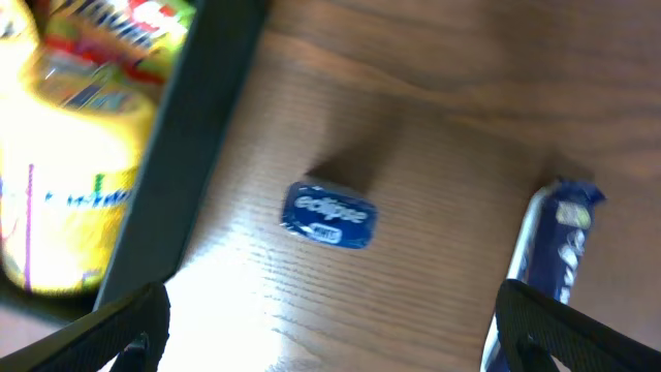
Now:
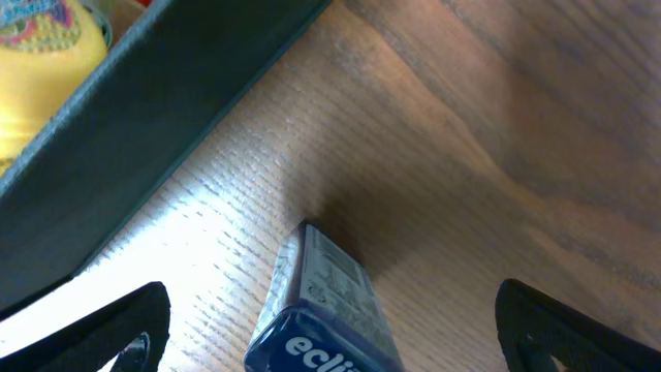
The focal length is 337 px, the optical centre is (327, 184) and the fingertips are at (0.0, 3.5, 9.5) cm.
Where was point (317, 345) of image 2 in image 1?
[314, 197]
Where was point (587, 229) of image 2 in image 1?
[493, 100]
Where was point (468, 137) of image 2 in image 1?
[385, 76]
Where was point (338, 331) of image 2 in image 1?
[323, 188]
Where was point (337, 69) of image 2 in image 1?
[282, 71]
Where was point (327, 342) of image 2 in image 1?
[319, 193]
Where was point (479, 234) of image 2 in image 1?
[422, 134]
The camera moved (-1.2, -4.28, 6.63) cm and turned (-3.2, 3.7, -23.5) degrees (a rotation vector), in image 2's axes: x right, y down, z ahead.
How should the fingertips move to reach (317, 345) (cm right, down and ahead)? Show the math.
In image 1: (314, 197)
Lens distortion: small
With the camera's turn undone = (314, 197) rotated by (3.2, -3.7, 23.5) degrees = (292, 168)
Parallax in y = 168 - 345 = -177 px
Pixels from centre = 168 - 184 = -16 px
Depth = (focal length * move down - pixels from centre * move ahead) / parallax = (337 * (-4.28) - (-16) * 6.63) / (-177) = (-1442.36 - (-106.08)) / (-177) = -1336.28 / (-177) = 7.5 cm
Right of the camera = (x - centre x) * depth / focal length = (317 - 327) * 7.5 / 337 = -0.2 cm
Down from the camera = (y - centre y) * depth / focal length = (345 - 184) * 7.5 / 337 = 3.6 cm
Offset = (right, down, depth) - fingertips = (-0.2, 3.6, 7.5) - (0.0, 3.5, 9.5) = (-0.2, 0.1, -2.0) cm
Is that point where the fingertips would close? yes
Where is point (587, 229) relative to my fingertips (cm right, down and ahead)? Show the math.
In image 1: (493, 100)
Lens distortion: small
With the camera's turn undone = (493, 100) rotated by (3.2, -3.7, 23.5) degrees = (491, 151)
Parallax in x = 491 - 587 = -96 px
Pixels from centre = 491 - 327 = 164 px
Depth = (focal length * move right - pixels from centre * move ahead) / parallax = (337 * (-1.2) - 164 * 6.63) / (-96) = (-404.4 - 1087.32) / (-96) = -1491.72 / (-96) = 15.5 cm
Right of the camera = (x - centre x) * depth / focal length = (587 - 327) * 15.5 / 337 = 12.0 cm
Down from the camera = (y - centre y) * depth / focal length = (229 - 184) * 15.5 / 337 = 2.1 cm
Offset = (right, down, depth) - fingertips = (12.0, 2.1, 15.5) - (0.0, 3.5, 9.5) = (12.0, -1.4, 6.0) cm
Is that point where the fingertips would close? no
